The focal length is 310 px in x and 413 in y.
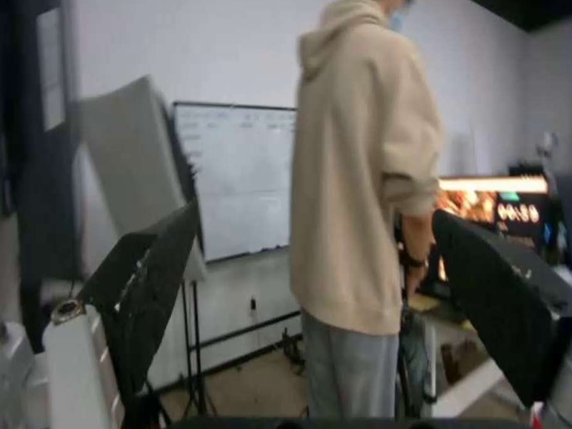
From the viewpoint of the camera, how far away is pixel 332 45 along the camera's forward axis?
0.908 metres

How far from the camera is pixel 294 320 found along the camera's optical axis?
3052 millimetres

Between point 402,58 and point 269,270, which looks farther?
point 269,270

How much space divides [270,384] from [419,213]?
196.1 centimetres

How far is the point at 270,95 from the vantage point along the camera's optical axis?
2790mm

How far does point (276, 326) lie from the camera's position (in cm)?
299.3

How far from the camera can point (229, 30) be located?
8.509 feet

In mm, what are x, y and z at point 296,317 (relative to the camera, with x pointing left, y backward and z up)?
(-113, -3055, -780)

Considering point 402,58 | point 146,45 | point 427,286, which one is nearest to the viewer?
point 402,58

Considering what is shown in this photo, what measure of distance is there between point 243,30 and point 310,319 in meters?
2.221

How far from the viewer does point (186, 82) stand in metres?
2.477

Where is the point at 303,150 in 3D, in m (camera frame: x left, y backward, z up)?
(-0.058, -0.983, 0.156)

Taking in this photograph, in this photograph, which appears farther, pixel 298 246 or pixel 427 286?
pixel 427 286

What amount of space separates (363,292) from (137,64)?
7.256 feet

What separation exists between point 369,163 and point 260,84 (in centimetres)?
209.9

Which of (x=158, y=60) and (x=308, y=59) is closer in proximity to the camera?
(x=308, y=59)

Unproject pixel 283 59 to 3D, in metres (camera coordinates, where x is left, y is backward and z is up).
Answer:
(0.018, -2.816, 1.077)

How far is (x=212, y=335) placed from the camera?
273.2cm

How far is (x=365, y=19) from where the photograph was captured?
868mm

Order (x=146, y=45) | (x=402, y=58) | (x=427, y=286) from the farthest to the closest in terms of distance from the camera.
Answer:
(x=146, y=45)
(x=427, y=286)
(x=402, y=58)

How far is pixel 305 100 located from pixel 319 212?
0.296 meters

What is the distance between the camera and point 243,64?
8.755 feet

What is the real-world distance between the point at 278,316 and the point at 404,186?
2369 mm
